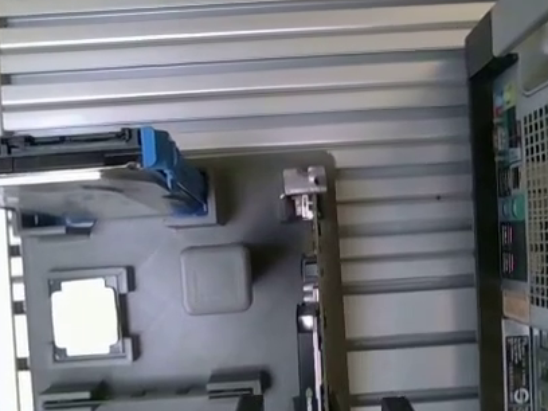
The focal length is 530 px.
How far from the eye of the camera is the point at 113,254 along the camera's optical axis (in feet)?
1.184

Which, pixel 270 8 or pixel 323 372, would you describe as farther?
pixel 270 8

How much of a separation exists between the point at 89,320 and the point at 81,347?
19 millimetres

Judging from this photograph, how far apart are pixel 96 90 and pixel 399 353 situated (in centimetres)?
27.9

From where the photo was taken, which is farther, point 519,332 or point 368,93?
point 368,93

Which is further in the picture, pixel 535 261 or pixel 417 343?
pixel 417 343

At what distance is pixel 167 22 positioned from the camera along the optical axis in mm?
381

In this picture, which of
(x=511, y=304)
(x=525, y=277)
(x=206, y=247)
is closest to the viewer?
(x=206, y=247)

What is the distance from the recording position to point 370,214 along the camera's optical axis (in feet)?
1.204

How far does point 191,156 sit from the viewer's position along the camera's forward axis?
37.4 centimetres

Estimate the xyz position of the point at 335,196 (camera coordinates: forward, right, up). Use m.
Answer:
(0.364, 0.042, 0.006)

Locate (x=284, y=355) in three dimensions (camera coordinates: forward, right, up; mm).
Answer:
(356, 7, -102)

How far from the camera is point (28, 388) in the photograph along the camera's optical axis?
1.190ft

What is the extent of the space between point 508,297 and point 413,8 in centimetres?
20.7

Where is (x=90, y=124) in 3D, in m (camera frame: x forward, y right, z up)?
(0.377, -0.127, 0.056)

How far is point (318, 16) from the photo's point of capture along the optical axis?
0.379 m

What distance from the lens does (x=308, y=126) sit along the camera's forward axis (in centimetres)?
37.3

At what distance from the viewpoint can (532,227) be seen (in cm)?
29.8

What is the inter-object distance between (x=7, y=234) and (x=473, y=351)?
0.334m

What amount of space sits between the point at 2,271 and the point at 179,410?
156 millimetres

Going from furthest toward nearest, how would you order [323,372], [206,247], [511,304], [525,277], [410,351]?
[410,351] → [511,304] → [525,277] → [323,372] → [206,247]

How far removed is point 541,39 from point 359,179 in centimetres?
13.7

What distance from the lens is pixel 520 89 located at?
31.0 cm
